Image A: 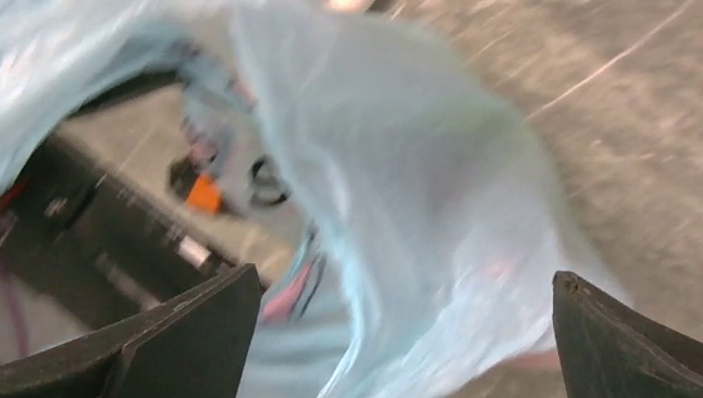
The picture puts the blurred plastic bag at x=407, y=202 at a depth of 0.280 meters.
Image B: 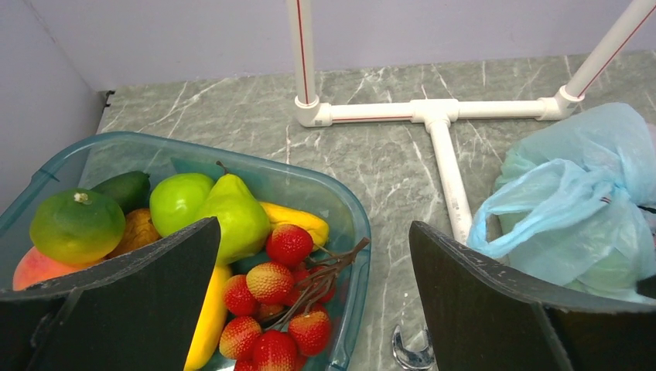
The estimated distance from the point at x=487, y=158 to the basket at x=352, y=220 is 0.258 meters.
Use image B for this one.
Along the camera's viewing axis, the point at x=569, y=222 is 0.297 meters out.
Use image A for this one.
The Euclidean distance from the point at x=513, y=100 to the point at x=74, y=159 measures 0.411 meters.
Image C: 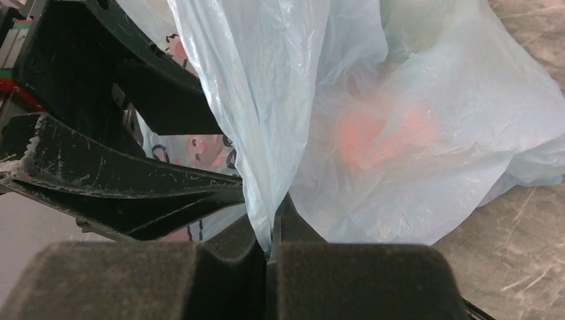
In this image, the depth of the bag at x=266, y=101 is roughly 0.112 meters.
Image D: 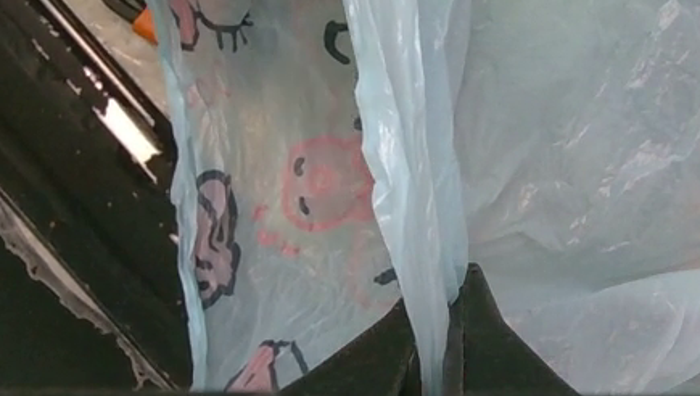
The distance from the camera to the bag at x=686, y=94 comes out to 0.245 meters.
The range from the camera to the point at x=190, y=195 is 0.253 meters.
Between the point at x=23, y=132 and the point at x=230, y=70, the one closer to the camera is the point at x=230, y=70.
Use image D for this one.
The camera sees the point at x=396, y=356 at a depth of 0.092 meters.
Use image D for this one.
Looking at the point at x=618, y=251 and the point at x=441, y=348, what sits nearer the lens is the point at x=441, y=348.
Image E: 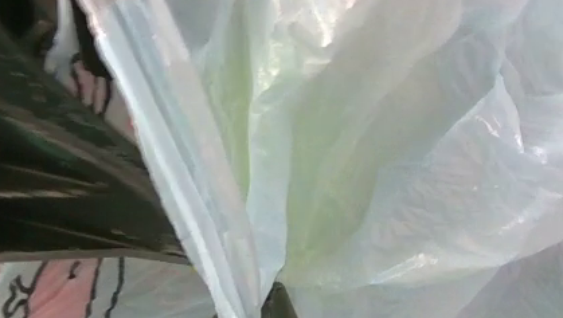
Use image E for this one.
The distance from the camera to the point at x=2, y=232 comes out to 0.150 meters.
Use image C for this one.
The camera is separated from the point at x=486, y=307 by 0.242 meters.
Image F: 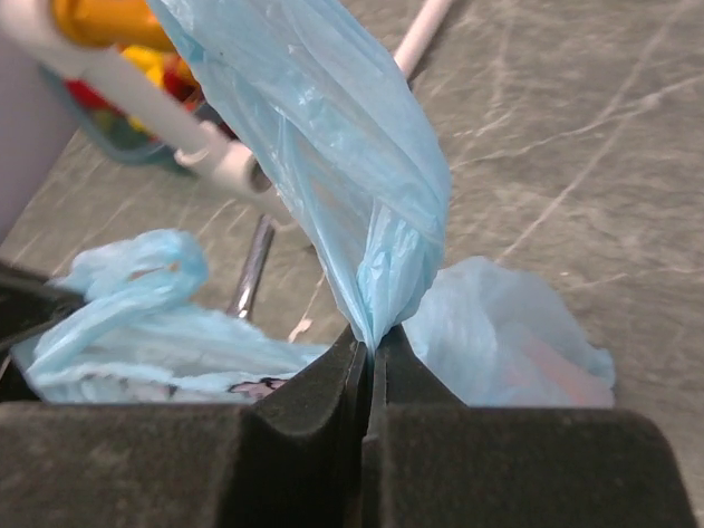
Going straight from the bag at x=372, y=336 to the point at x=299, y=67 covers 0.060 meters.
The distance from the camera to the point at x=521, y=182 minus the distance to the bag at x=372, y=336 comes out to 0.317 meters.
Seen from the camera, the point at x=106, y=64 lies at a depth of 0.270 meters.
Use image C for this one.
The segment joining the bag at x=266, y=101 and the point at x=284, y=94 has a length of 0.008 meters.
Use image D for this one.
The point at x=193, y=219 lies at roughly 0.250 meters from the camera.
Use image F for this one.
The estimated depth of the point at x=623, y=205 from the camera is 0.384 meters.
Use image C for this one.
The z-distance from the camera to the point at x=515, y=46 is 0.223 meters.
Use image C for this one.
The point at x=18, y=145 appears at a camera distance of 0.084 meters.
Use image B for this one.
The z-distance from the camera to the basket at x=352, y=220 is 0.328 meters.
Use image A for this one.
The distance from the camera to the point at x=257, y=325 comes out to 0.266 meters.
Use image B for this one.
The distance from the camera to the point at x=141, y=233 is 0.359 meters.
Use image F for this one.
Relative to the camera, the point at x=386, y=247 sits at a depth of 0.112 meters.
